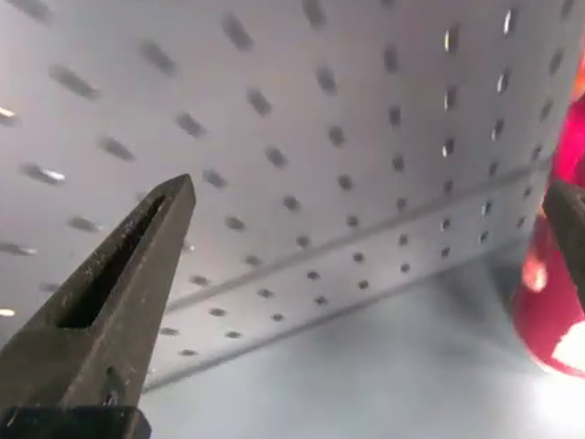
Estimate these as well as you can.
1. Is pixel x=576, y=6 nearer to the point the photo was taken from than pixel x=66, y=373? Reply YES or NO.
NO
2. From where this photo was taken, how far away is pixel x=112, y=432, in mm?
66 millimeters
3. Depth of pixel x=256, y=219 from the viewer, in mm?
207 millimeters
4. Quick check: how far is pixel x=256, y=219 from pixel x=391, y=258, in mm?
84 millimeters
